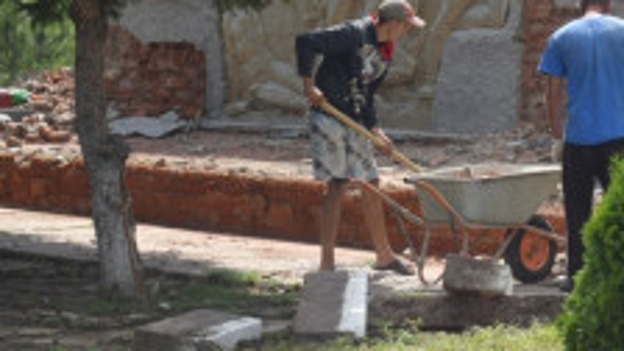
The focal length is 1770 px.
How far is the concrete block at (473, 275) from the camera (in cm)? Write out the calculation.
Endpoints: (441, 275), (515, 282)
True span ~ 38.2 cm
Span in pixels = sqrt((515 - 441)**2 + (282 - 275)**2) = 74 px
Depth = focal length * true span / span in pixels = 1770 * 38.2 / 74 = 913.7 cm
